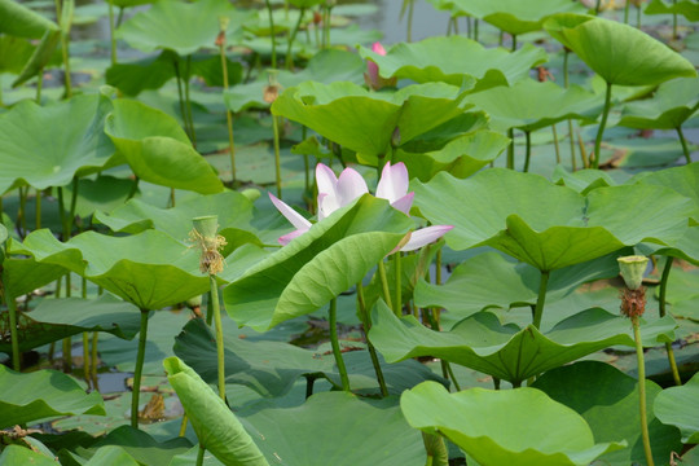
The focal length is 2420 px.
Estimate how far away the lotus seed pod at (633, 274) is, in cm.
349.6
